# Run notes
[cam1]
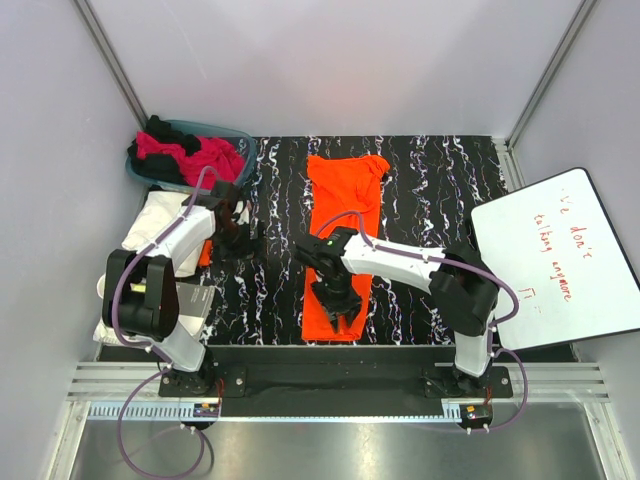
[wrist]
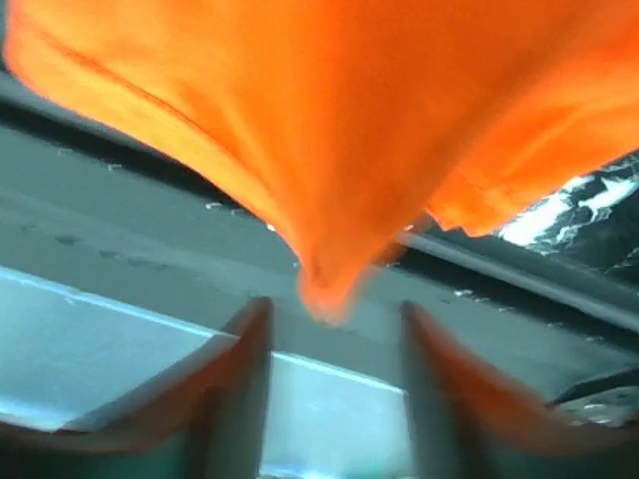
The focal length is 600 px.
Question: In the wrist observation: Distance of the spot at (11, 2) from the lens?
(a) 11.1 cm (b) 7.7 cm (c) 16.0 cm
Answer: c

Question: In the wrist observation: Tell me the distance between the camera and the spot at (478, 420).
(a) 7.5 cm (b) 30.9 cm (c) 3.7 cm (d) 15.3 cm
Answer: a

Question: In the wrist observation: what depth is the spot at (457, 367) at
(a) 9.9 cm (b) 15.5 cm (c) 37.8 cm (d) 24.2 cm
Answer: a

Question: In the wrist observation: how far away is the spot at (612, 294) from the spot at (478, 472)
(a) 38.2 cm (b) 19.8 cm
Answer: b

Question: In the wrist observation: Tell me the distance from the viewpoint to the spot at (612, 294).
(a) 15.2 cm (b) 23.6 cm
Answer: b

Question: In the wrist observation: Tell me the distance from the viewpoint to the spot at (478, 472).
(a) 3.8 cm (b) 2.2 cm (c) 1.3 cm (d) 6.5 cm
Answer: d

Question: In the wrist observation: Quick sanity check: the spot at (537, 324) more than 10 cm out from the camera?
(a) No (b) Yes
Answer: b

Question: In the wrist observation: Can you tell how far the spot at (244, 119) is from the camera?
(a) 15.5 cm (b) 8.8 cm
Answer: a

